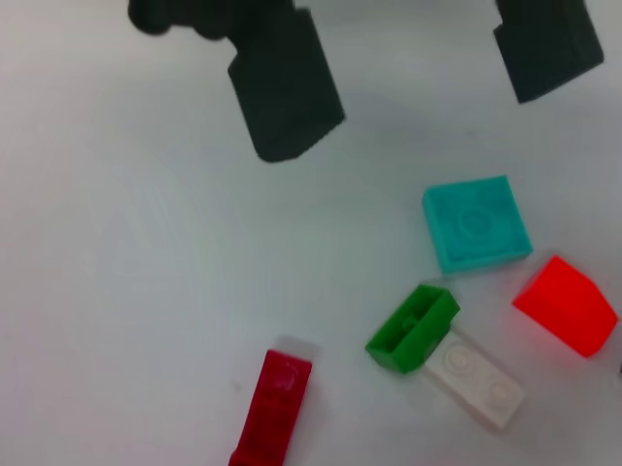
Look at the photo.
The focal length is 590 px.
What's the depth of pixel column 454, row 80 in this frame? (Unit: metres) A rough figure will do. Approximately 0.26 metres
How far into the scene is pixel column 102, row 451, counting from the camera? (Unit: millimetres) Approximately 189 millimetres
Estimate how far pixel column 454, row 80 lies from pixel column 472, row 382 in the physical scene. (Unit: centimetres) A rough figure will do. Approximately 13 centimetres
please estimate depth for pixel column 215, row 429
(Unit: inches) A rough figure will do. Approximately 8 inches
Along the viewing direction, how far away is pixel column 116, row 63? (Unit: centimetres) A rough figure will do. Approximately 25 centimetres
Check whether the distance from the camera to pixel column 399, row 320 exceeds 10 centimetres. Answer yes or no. Yes
